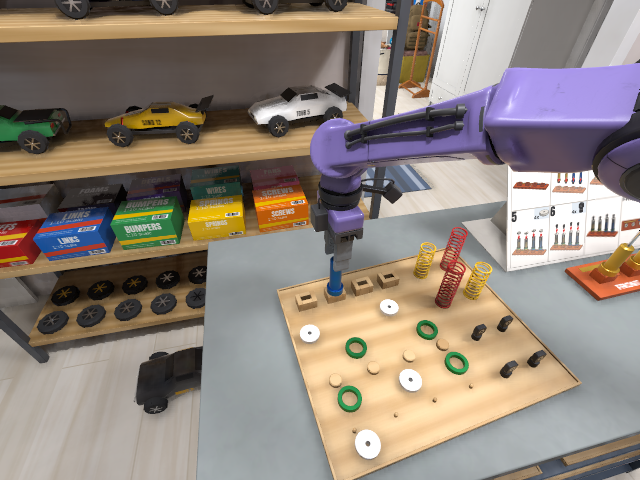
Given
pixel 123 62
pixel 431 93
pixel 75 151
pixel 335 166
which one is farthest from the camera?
pixel 431 93

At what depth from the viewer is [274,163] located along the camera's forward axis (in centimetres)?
153.8

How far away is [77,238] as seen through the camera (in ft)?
3.65

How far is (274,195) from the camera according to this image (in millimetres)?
1284

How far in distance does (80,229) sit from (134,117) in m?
0.43

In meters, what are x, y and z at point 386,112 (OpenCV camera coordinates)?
(0.215, -0.413, 1.038)

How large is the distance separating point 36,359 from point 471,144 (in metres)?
1.89

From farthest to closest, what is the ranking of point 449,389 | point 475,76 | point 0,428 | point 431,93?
point 431,93 → point 475,76 → point 0,428 → point 449,389

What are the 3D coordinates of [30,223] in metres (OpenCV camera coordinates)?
(-1.053, -0.060, 1.165)

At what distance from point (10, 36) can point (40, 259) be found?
74.6 centimetres

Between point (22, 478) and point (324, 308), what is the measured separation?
52.55 inches

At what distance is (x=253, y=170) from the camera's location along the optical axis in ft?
4.81

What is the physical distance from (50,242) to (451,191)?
96.68 inches

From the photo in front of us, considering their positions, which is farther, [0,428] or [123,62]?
[0,428]

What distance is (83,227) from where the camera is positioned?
1.12 metres

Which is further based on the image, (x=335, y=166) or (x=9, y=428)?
(x=9, y=428)

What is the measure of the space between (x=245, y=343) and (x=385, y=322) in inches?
10.70

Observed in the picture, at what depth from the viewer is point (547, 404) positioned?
0.52 meters

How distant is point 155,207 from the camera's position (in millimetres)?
1192

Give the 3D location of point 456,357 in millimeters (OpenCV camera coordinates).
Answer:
(243, 210, 572)

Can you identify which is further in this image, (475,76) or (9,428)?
(475,76)

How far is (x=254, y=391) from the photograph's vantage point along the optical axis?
535 mm

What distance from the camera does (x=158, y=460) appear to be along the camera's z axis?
1157 millimetres
